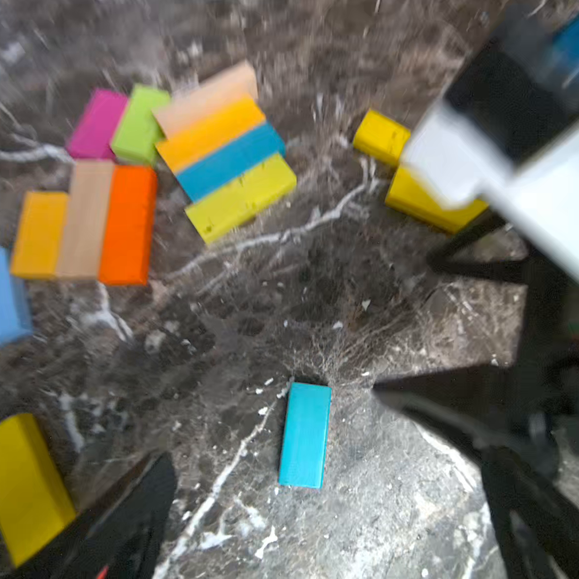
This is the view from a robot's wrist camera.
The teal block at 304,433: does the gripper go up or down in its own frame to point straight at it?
down

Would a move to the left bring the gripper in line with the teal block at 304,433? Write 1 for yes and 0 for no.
1

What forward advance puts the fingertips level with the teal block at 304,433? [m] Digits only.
0.093

